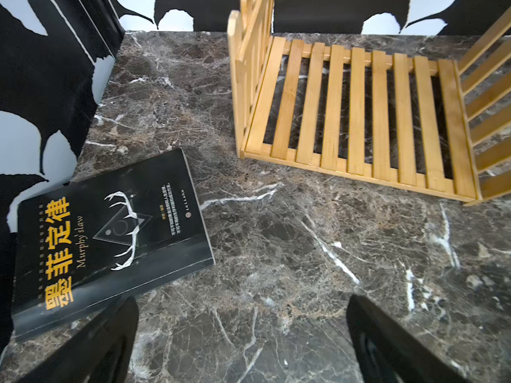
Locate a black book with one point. (109, 242)
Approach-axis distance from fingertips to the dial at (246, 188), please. This photo doesn't show any dial.
